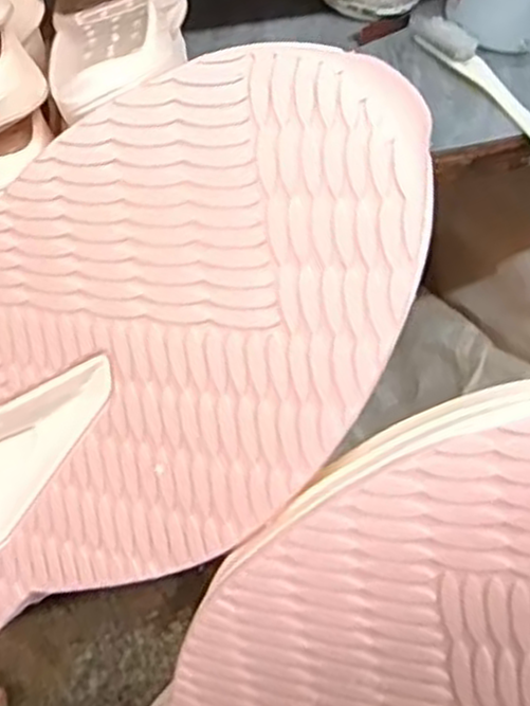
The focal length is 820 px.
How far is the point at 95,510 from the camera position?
0.698 feet

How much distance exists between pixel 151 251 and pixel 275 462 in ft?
0.183

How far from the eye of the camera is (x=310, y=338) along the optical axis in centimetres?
19.0

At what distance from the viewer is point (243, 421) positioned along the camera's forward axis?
0.640 ft

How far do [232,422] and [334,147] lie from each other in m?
0.068

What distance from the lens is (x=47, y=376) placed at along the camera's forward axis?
0.207m

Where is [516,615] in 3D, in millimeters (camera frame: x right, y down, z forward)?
(51, 53, 190)

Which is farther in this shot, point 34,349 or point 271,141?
point 34,349

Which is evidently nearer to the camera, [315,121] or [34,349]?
[315,121]

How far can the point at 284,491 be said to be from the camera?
7.71 inches

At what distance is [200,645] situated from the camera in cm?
21.1

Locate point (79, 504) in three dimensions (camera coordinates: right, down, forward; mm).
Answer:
(-47, 37, 214)

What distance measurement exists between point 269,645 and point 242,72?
0.433 feet

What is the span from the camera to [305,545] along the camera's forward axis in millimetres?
192

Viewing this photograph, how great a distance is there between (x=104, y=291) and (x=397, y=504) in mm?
81

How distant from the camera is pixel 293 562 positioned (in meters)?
0.194

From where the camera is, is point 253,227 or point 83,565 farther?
point 83,565

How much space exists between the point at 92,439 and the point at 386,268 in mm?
84

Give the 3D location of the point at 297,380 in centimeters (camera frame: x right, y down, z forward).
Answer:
(0.7, 0.5, 19.1)

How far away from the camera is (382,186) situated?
0.186m

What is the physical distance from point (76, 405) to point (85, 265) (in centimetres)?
3.9
